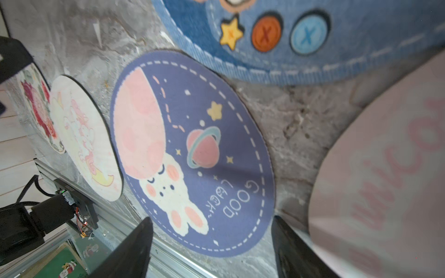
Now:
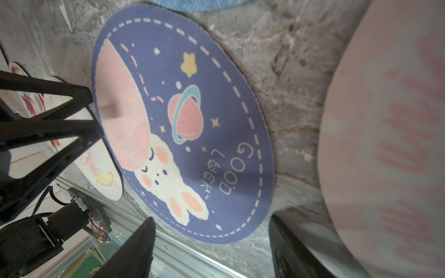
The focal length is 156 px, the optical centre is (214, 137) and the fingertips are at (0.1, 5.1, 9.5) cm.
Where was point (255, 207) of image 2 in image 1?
[252, 231]
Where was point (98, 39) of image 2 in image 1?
[130, 64]
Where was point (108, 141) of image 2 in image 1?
[117, 148]
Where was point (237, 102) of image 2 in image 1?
[251, 150]
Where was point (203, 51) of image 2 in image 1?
[229, 105]
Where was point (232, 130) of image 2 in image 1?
[244, 169]
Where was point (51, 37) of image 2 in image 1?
[76, 44]
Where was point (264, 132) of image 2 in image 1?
[270, 177]
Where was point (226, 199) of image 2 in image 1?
[227, 221]
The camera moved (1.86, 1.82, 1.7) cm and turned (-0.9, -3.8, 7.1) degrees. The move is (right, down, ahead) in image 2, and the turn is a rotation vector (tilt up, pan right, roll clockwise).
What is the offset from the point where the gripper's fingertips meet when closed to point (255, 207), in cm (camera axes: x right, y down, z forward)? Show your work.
Same point in image 1: (252, 231)
Lens distortion: small
Corrected for the turn = (252, 231) rotated by (0.9, 3.8, -7.1) degrees = (274, 224)
Shift in x = 274 - 255 = 19 px
Pixels from centre = 274 - 214 = 60 px
Depth = (focal length * move right - pixels from centre * move ahead) / shift = (156 * 1.86 - 60 * 1.7) / 19 = (290.16 - 102) / 19 = 188.16 / 19 = 9.9 cm
Right of the camera ~ 2.6 cm
Down from the camera ~ 4.1 cm
Offset = (right, down, depth) - fingertips = (2.6, 4.1, 9.9) - (0.1, 5.1, 9.5) = (2.5, -1.0, 0.4) cm
Between the fingers? maybe
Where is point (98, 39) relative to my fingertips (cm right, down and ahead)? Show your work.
Same point in image 1: (130, 64)
Lens distortion: small
Corrected for the turn = (130, 64) rotated by (0.9, 3.8, -7.1) degrees = (134, 74)
Shift in x = 134 - 98 = 36 px
Pixels from centre = 134 - 214 = -80 px
Depth = (focal length * move right - pixels from centre * move ahead) / shift = (156 * 1.86 - (-80) * 1.7) / 36 = (290.16 - (-136)) / 36 = 426.16 / 36 = 11.8 cm
Right of the camera ~ -8.8 cm
Down from the camera ~ -7.0 cm
Offset = (right, down, depth) - fingertips = (-8.8, -7.0, 11.8) - (0.1, 5.1, 9.5) = (-8.9, -12.1, 2.3) cm
Between the fingers? no
